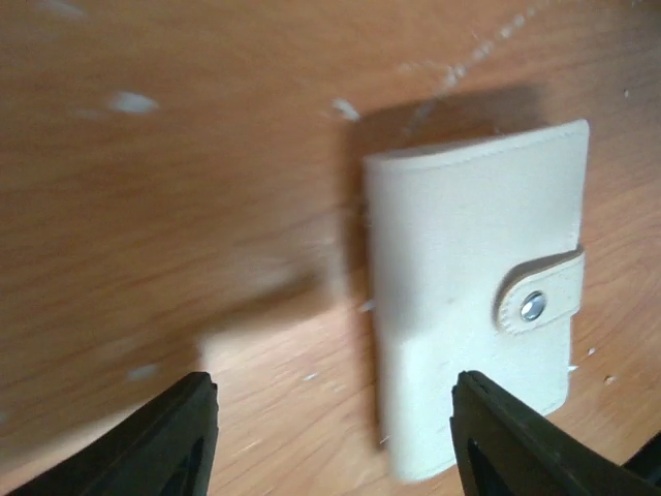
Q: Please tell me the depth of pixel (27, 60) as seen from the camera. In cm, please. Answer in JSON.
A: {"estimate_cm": 7.2}
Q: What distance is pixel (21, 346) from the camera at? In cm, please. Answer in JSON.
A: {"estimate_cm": 8.3}
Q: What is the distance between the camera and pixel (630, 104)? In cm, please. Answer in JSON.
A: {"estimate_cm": 15.4}
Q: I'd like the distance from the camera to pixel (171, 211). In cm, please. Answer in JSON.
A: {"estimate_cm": 8.9}
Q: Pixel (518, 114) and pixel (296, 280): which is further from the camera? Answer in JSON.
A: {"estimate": "pixel (518, 114)"}
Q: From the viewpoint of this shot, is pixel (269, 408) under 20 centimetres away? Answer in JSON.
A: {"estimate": true}
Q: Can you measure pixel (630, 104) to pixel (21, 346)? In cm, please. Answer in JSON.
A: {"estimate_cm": 20.8}
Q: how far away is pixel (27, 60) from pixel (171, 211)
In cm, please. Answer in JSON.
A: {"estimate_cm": 3.6}
